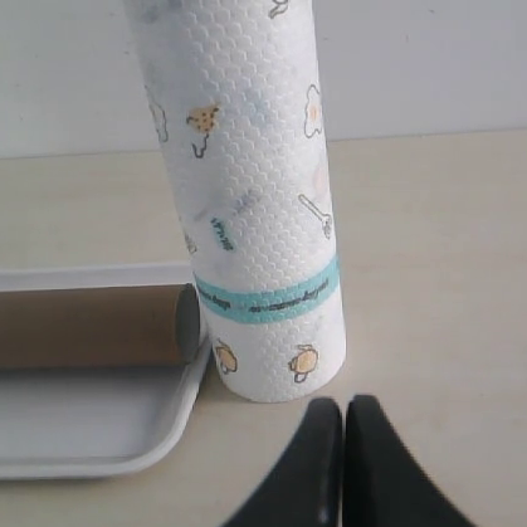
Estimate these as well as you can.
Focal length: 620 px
I need the approach-axis distance from the fingertips to the tray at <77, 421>. In inches, please. A rough figure will do. Number only.
Answer: 8
Looking down from my wrist, is the paper towel roll at <230, 68> off to my left? True or false?
Answer: true
How far should you strafe to line up with the tray in inches? A rough figure will do. Number only. Use signs: + is left.
Answer: +6
